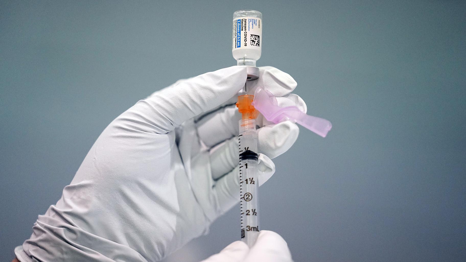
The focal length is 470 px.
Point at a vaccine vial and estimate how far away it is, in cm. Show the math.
Location: (247, 37)
Opposite edges: (246, 65), (248, 10)
Size in the image = √((248 - 246)² + (65 - 10)²) = 55 px
Actual size ≈ 3.0 cm
Depth = focal length × actual size / size in the image = 470 × 3.0 / 55 = 25.6 cm
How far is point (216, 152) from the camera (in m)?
0.303
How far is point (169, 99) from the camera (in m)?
0.267
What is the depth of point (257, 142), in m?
0.259
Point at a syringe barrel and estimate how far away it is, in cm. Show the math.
Location: (248, 181)
Opposite edges: (247, 119), (250, 246)
Size in the image = √((250 - 247)² + (246 - 119)²) = 127 px
Actual size ≈ 6.7 cm
Depth = focal length × actual size / size in the image = 470 × 6.7 / 127 = 24.8 cm
